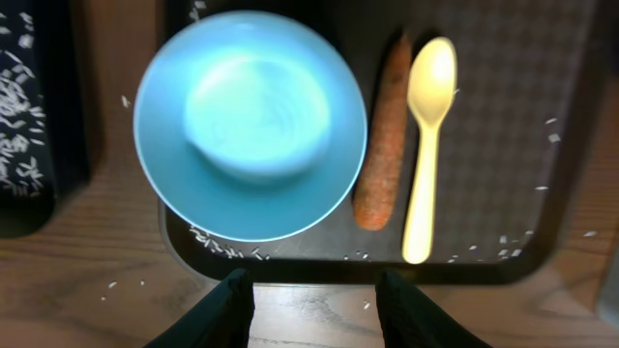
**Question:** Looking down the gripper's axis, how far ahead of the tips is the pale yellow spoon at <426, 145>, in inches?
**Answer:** Something like 5.1 inches.

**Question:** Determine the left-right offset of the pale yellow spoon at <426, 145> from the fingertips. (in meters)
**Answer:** That's 0.078 meters right.

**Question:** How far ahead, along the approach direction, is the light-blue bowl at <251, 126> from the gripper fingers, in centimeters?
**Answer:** 12.8 centimeters along the approach axis.

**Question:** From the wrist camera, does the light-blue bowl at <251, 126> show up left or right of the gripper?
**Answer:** It's left for the light-blue bowl at <251, 126>.

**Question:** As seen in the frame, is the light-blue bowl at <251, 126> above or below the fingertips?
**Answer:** The light-blue bowl at <251, 126> appears above the fingertips in the frame.

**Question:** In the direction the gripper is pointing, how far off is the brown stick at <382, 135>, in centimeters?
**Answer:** That'd be 11.8 centimeters.

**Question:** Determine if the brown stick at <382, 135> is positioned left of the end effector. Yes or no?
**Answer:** No.

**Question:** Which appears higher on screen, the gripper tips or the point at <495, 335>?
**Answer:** In the photo, the gripper tips appear higher than the point at <495, 335>.

